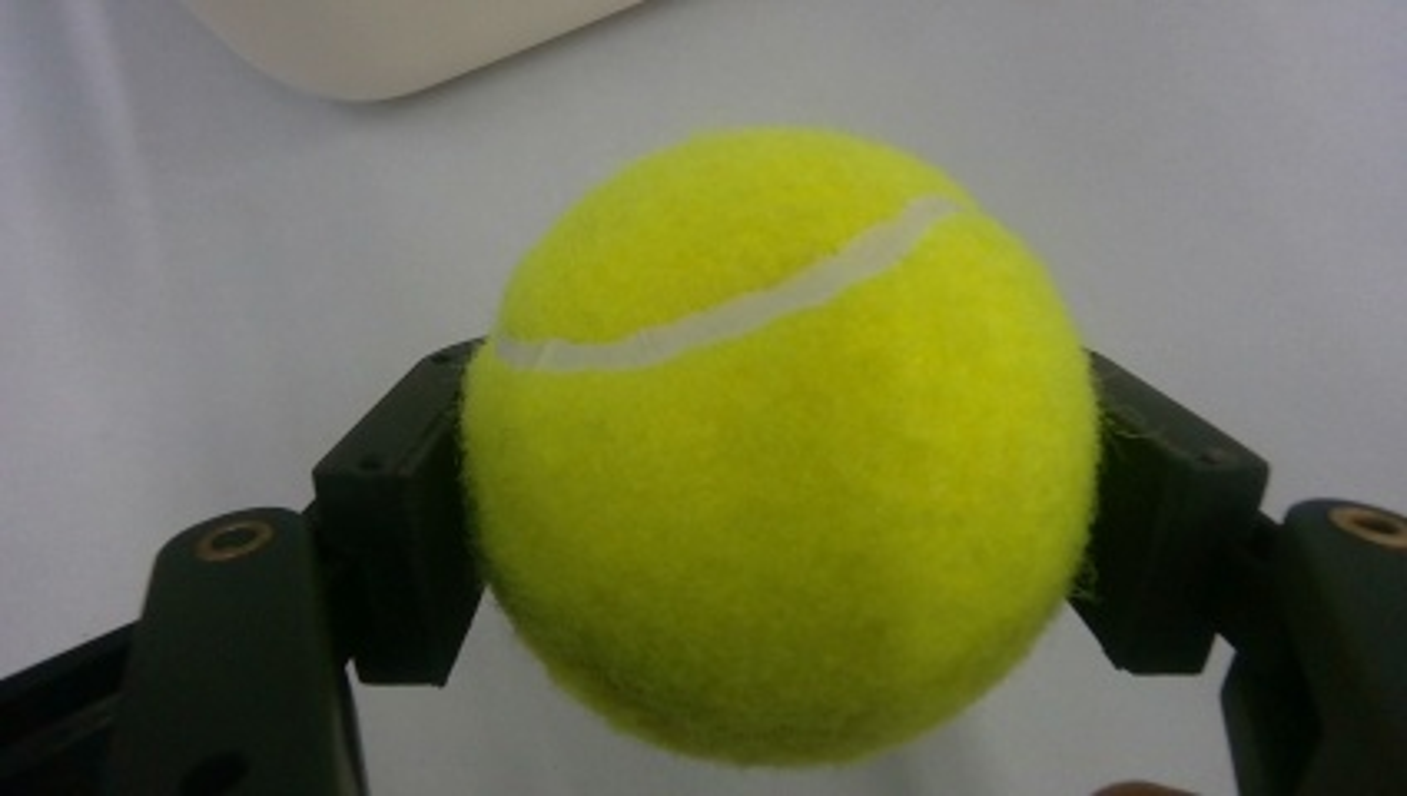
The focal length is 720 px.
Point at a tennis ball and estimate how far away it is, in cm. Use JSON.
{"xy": [784, 446], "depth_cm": 6.1}
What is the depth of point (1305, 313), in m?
0.154
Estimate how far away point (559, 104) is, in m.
0.169
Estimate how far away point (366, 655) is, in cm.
7.5
